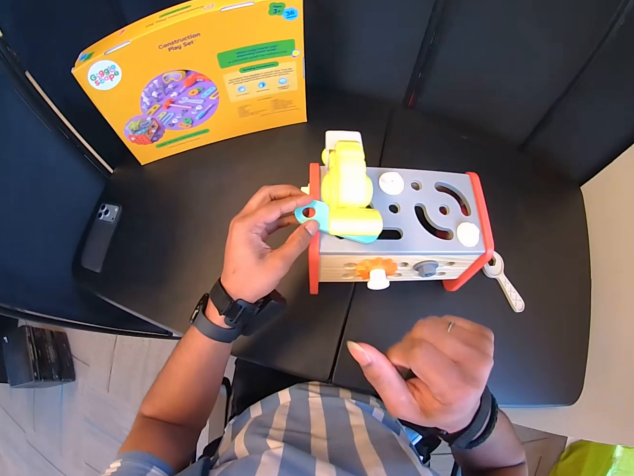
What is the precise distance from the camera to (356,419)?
0.340 m

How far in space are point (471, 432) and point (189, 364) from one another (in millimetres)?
315

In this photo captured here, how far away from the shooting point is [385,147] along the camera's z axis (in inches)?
23.01

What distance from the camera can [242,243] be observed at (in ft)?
0.983

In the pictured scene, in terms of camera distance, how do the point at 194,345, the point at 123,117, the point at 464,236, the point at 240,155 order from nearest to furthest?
the point at 194,345 < the point at 464,236 < the point at 123,117 < the point at 240,155

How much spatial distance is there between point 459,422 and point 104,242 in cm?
66.3

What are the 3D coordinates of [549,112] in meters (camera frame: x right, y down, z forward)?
(0.622, -0.348, 0.560)

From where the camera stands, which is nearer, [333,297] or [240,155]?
[333,297]

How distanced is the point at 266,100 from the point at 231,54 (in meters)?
0.131

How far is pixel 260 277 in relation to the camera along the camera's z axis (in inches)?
12.07

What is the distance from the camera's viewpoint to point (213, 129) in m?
0.556

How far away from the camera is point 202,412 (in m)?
0.329

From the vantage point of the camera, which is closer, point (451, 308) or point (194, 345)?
point (194, 345)

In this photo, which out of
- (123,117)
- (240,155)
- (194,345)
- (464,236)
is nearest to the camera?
(194,345)

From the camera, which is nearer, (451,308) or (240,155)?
(451,308)

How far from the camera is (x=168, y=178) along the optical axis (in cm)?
56.2

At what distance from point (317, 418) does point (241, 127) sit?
0.546 m

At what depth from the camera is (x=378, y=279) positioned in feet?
1.200

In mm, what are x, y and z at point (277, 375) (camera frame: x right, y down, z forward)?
(-72, 246, 486)

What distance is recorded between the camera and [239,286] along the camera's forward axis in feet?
1.013

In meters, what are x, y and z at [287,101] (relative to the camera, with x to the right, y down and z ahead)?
(-0.059, -0.268, 0.536)

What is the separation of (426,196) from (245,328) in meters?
0.293

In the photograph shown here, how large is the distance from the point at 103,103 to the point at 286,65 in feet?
1.116
